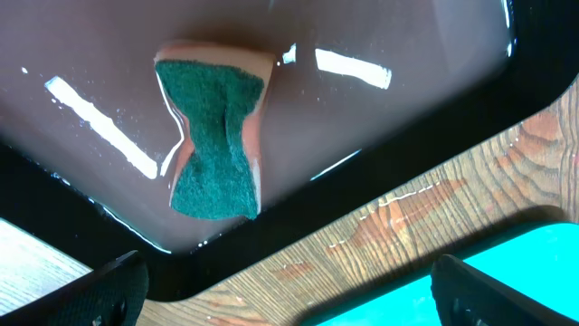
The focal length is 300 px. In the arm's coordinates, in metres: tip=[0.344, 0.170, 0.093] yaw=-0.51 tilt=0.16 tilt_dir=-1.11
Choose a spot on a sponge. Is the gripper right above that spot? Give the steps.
Sponge: pixel (213, 91)
Spot straight below the gripper: (268, 138)
Gap right in the image: about -0.023 m
Gap up in the image: about 0.041 m
Image right, in the arm's axes = (cos(yaw), sin(yaw)) = (cos(-0.51), sin(-0.51)) = (0.873, -0.488)
Image up, in the arm's axes = (-sin(yaw), cos(yaw)) = (0.488, 0.873)
Move = gap right * image right + gap up * image up = -0.023 * (0.873, -0.488) + 0.041 * (0.488, 0.873) = (0.000, 0.047) m
New position = tip + move = (0.344, 0.170) + (0.000, 0.047) = (0.344, 0.217) m
Length of the move = sqrt(0.000^2 + 0.047^2) = 0.047 m
Lined up (within 0.02 m)? 0.047 >= 0.02, so no
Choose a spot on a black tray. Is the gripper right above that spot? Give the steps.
Black tray: pixel (42, 206)
Spot straight below the gripper: (268, 138)
Gap right in the image: about -0.123 m
Gap up in the image: about -0.025 m
Image right, in the arm's axes = (cos(yaw), sin(yaw)) = (cos(-0.51), sin(-0.51)) = (0.873, -0.488)
Image up, in the arm's axes = (-sin(yaw), cos(yaw)) = (0.488, 0.873)
Move = gap right * image right + gap up * image up = -0.123 * (0.873, -0.488) + (-0.025) * (0.488, 0.873) = (-0.120, 0.038) m
New position = tip + move = (0.344, 0.170) + (-0.120, 0.038) = (0.224, 0.208) m
Length of the move = sqrt((-0.120)^2 + 0.038^2) = 0.126 m
Lined up (within 0.02 m)? 0.126 >= 0.02, so no
